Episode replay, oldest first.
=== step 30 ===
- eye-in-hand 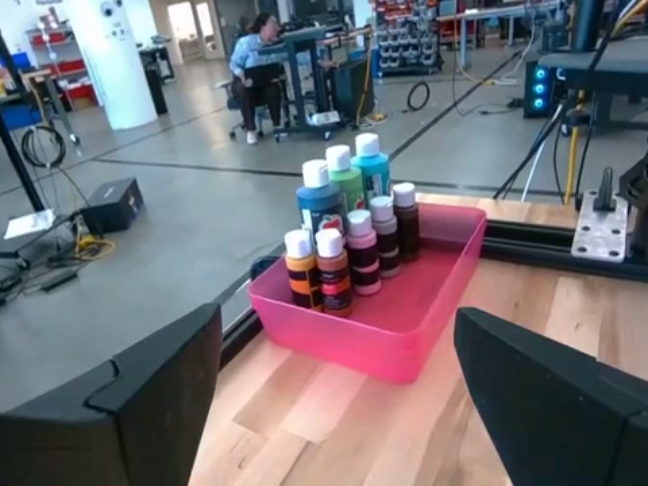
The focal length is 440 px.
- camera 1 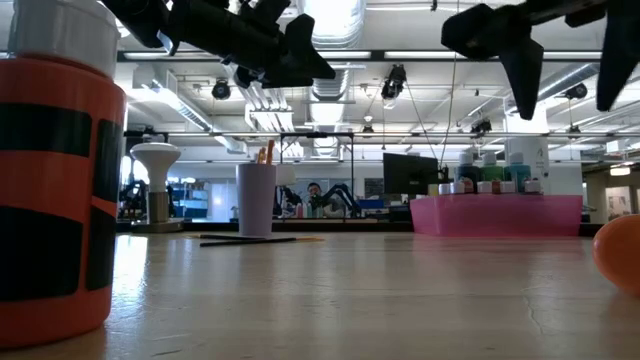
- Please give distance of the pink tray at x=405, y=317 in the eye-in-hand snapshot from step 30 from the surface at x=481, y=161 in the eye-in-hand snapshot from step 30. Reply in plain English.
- About 294 cm.
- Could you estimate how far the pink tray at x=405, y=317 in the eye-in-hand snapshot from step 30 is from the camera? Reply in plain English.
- It's about 48 cm away.
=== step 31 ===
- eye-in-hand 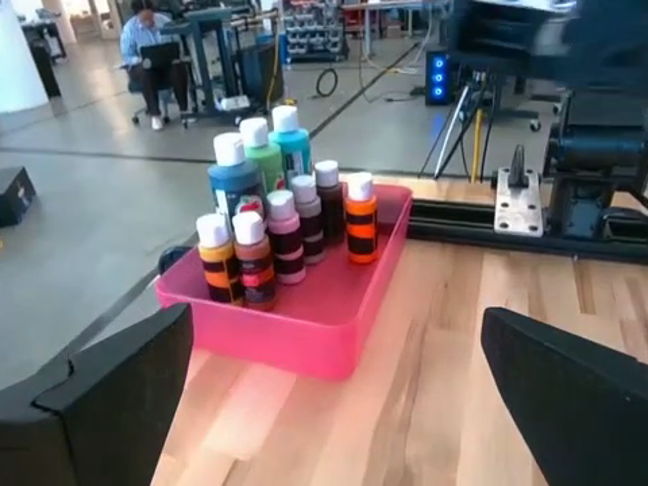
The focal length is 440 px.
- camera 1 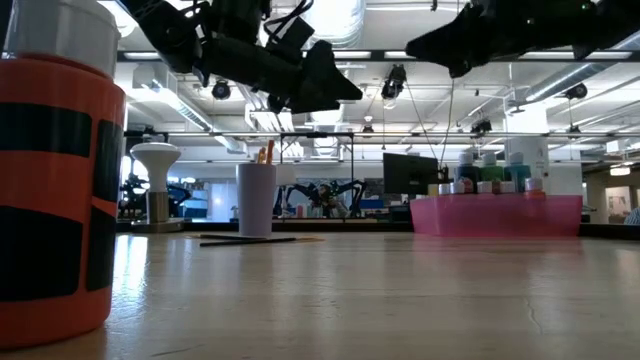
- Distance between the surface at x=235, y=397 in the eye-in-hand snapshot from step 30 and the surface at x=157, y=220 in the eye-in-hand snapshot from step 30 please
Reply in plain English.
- I get 285 cm.
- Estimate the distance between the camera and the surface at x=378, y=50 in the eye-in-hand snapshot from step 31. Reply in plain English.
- 615 cm or so.
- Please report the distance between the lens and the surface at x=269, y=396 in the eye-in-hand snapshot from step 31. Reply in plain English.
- Depth: 35 cm.
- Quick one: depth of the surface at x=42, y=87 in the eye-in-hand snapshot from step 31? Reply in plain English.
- The depth is 511 cm.
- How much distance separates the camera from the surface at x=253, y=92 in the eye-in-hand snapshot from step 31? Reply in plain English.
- It's about 422 cm away.
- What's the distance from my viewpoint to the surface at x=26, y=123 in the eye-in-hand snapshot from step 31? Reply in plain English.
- Around 467 cm.
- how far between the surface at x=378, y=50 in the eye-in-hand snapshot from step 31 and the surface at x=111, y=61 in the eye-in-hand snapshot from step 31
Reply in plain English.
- That's roughly 367 cm.
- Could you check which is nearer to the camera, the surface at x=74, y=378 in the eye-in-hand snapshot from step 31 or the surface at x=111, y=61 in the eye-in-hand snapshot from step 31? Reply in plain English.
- Should be the surface at x=74, y=378 in the eye-in-hand snapshot from step 31.
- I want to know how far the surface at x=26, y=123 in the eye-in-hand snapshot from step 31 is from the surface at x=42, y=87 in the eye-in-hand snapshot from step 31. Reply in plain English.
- Close to 73 cm.
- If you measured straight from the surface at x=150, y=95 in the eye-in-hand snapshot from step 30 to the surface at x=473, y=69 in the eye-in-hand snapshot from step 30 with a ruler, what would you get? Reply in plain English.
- Close to 424 cm.
